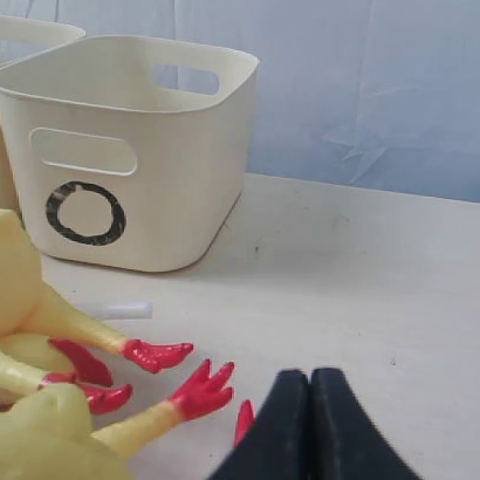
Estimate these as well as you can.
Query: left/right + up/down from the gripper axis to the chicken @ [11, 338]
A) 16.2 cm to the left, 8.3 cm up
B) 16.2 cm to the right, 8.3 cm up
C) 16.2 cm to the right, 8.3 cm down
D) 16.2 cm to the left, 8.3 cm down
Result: D)
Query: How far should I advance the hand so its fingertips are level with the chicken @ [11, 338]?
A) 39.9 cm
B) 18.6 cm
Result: B)
